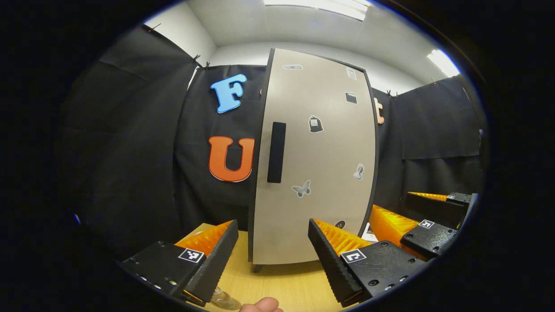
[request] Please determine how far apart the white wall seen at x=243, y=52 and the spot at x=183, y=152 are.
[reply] About 1.063 metres.
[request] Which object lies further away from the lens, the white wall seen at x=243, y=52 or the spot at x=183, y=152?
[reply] The white wall seen at x=243, y=52.
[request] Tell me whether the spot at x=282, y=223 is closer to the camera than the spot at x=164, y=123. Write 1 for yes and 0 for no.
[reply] 1
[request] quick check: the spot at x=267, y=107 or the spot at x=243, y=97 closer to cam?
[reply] The spot at x=267, y=107.
